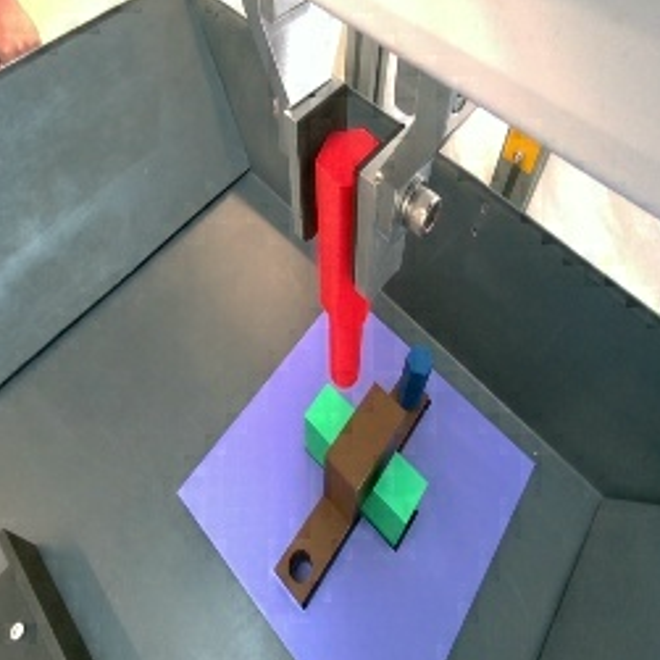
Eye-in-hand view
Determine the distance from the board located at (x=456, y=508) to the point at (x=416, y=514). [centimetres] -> Around 3.5 centimetres
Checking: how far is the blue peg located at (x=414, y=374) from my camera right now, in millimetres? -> Around 344 millimetres
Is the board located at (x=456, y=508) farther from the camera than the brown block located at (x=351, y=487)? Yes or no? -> Yes
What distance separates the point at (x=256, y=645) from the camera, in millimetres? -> Around 358 millimetres
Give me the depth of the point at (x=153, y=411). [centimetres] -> Around 44.5 centimetres
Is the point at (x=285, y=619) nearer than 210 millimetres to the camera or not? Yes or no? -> No
